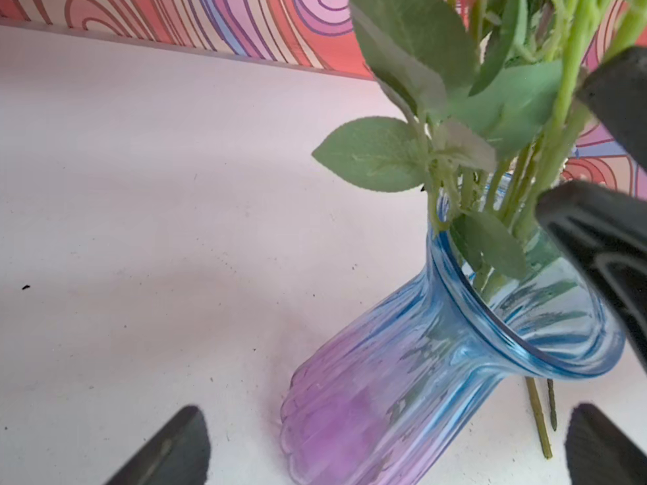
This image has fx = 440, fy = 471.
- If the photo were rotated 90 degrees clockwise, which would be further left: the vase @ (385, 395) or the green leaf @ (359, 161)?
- The vase.
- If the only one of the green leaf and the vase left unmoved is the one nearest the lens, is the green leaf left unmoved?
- Yes.
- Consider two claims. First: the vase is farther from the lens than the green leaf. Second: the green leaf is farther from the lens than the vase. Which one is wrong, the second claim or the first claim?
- The second claim.
